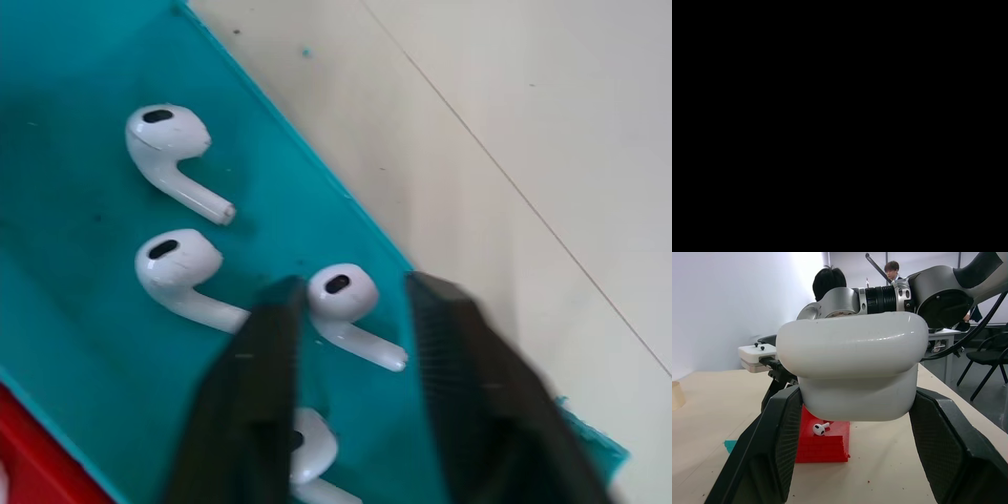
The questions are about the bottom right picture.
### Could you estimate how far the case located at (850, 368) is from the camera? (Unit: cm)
7.3 cm.

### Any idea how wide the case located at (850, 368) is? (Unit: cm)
4.6 cm.

